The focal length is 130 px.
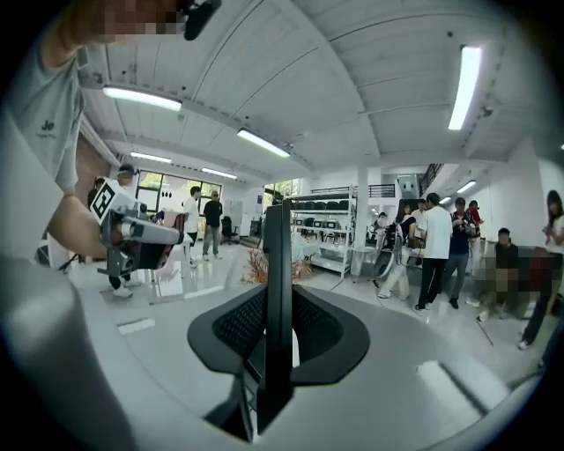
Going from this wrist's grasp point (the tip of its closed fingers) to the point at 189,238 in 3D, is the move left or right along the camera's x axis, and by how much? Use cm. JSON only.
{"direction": "left", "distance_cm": 122.9}

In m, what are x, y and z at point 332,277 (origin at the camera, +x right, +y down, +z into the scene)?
(1.057, 1.187, 2.573)

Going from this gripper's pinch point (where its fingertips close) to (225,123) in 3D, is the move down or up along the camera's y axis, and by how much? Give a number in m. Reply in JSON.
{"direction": "up", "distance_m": 1.770}

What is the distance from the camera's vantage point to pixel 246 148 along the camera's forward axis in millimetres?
3129

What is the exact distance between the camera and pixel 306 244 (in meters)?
2.718

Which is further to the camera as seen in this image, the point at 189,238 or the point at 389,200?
the point at 389,200

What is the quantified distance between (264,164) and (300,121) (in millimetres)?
2207

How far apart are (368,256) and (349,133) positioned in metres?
2.859

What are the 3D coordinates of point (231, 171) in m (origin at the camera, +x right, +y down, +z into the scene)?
(-1.819, -1.793, 4.429)

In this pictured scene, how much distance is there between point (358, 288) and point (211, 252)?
12.554 feet

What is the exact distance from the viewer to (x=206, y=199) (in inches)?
213.63

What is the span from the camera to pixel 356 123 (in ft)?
5.993

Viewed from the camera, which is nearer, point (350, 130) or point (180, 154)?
point (350, 130)

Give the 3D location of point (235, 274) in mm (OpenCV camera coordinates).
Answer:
(-332, 379, 885)

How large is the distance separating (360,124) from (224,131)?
269.1 cm

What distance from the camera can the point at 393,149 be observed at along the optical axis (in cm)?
219.0

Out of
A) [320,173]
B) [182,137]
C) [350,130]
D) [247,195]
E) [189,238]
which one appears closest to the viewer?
[189,238]

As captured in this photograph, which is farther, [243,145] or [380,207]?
[380,207]

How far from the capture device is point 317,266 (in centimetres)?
321.8

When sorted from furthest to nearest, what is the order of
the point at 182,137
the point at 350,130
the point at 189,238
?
the point at 182,137 > the point at 350,130 > the point at 189,238

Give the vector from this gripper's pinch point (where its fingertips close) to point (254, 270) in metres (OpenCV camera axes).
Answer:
(-0.087, 0.113, 0.318)

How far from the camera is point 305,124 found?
6.917 ft

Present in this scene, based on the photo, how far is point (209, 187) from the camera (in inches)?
212.69

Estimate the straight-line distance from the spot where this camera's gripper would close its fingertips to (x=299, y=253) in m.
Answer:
2.454

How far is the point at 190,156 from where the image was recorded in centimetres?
309.3

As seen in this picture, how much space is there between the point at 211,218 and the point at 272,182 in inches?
109.80

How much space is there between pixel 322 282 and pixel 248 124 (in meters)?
3.342
